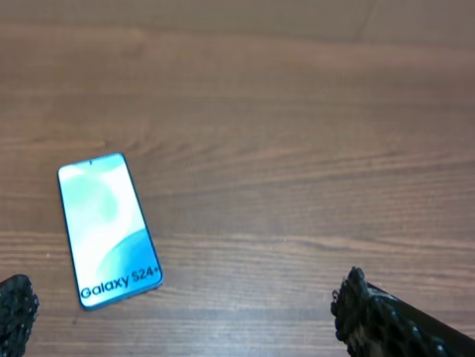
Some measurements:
**Question:** Is the separation between the phone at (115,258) and the tool tip below 20in? (yes/no)
**Answer:** Yes.

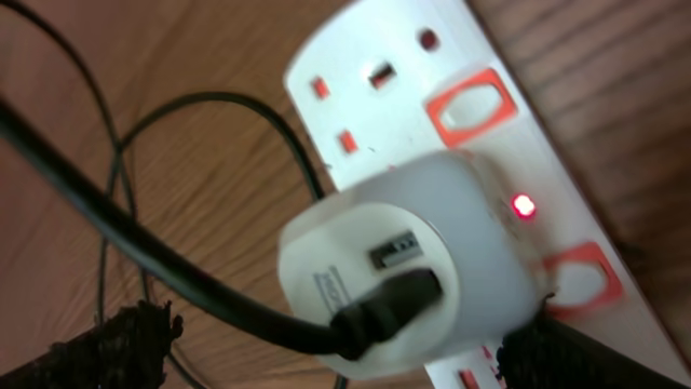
**Question:** Is the separation between the white adapter at (421,217) and the tool tip below 0.9in? (yes/no)
**Answer:** No.

